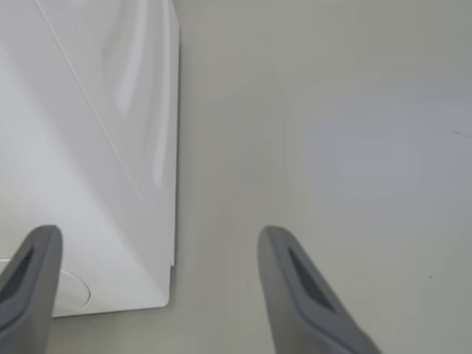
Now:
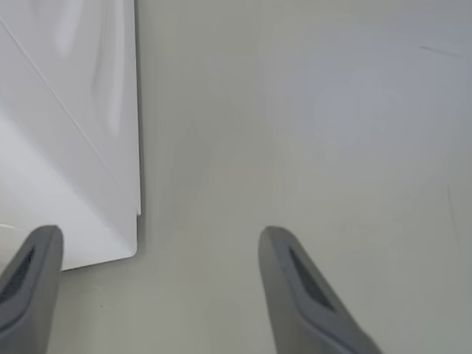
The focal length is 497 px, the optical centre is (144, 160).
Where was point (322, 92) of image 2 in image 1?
[355, 166]
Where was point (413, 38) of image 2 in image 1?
[446, 123]
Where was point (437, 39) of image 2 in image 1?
[469, 127]
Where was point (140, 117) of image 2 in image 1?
[177, 171]
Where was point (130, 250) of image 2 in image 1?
[162, 300]
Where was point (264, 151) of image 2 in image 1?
[297, 217]
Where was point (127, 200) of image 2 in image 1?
[163, 252]
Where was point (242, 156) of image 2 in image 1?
[275, 220]
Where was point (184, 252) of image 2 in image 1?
[212, 308]
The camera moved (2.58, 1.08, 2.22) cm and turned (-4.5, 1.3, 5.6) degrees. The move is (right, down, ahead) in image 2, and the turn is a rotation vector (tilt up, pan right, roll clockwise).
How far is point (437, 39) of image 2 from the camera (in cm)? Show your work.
Match in image 1: (469, 127)
Lens distortion: small
With the camera's turn undone = (469, 127) rotated by (4.5, -1.3, -5.6) degrees = (450, 57)
Shift in y = 57 - 39 = 18 px
Pixels from centre = 57 - 160 = -103 px
Depth = (focal length * move down - pixels from centre * move ahead) / shift = (497 * 1.08 - (-103) * 2.22) / 18 = (536.76 - (-228.66)) / 18 = 765.42 / 18 = 42.5 cm
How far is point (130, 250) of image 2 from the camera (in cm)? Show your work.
Match in image 1: (162, 300)
Lens distortion: small
With the camera's turn undone = (162, 300) rotated by (4.5, -1.3, -5.6) degrees = (162, 257)
Shift in x = 162 - 130 = 32 px
Pixels from centre = 162 - 144 = 18 px
Depth = (focal length * move right - pixels from centre * move ahead) / shift = (497 * 2.58 - 18 * 2.22) / 32 = (1282.26 - 39.96) / 32 = 1242.3 / 32 = 38.8 cm
